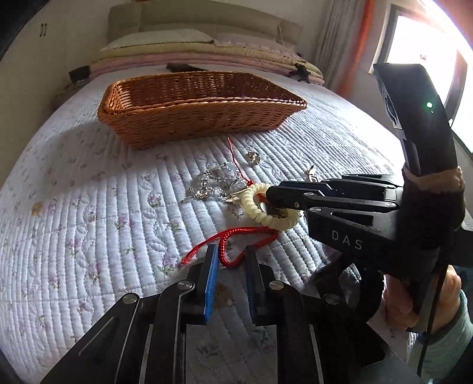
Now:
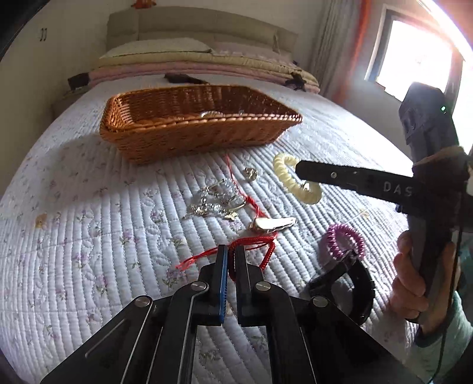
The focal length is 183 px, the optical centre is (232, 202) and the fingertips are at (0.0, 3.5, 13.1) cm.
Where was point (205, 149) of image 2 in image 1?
[207, 134]
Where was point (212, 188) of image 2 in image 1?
[213, 171]
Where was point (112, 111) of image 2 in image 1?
[111, 97]
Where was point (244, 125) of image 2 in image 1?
[246, 109]
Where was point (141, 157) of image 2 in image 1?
[140, 141]
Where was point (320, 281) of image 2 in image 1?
[326, 271]
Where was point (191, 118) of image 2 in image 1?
[191, 100]
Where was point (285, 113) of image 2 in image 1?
[289, 98]
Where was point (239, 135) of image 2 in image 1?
[242, 120]
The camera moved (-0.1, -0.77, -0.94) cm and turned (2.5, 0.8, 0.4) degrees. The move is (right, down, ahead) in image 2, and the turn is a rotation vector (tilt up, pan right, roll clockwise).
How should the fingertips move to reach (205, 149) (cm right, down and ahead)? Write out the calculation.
Same point in image 1: (207, 134)
Lens distortion: small
Without the rotation = (207, 134) rotated by (-2.5, -0.8, -0.4) degrees = (204, 143)
Disparity in y = 143 - 149 = -6 px, too small to triangulate
Estimated depth ≈ 23.8 cm
Right of the camera = (x - centre x) · depth / focal length = (205 - 232) · 23.8 / 183 = -3.5 cm
Down from the camera = (y - centre y) · depth / focal length = (149 - 202) · 23.8 / 183 = -6.9 cm
Offset = (right, down, depth) - fingertips = (-3.5, -6.9, 23.8) - (0.0, 3.5, 13.1) = (-3.5, -10.4, 10.7) cm
Between the fingers? no
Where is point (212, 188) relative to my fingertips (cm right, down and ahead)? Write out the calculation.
Same point in image 1: (213, 171)
Lens distortion: small
Without the rotation = (213, 171) rotated by (-2.5, -0.8, -0.4) degrees = (210, 179)
Disparity in y = 179 - 188 = -9 px, too small to triangulate
Estimated depth ≈ 19.6 cm
Right of the camera = (x - centre x) · depth / focal length = (212 - 232) · 19.6 / 183 = -2.1 cm
Down from the camera = (y - centre y) · depth / focal length = (188 - 202) · 19.6 / 183 = -1.5 cm
Offset = (right, down, depth) - fingertips = (-2.1, -1.5, 19.6) - (0.0, 3.5, 13.1) = (-2.1, -5.0, 6.5) cm
Between the fingers? no
